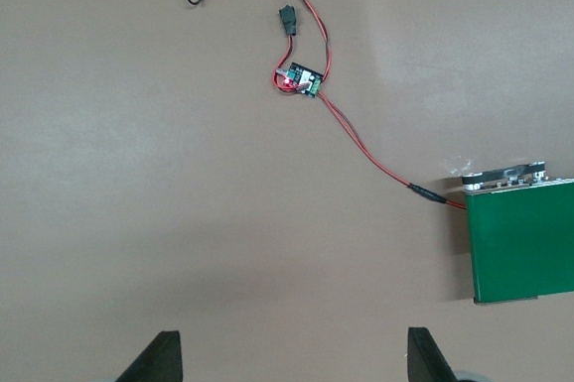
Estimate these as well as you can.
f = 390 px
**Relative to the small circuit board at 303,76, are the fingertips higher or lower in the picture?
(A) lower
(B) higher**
A

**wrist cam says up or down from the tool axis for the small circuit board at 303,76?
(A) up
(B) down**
A

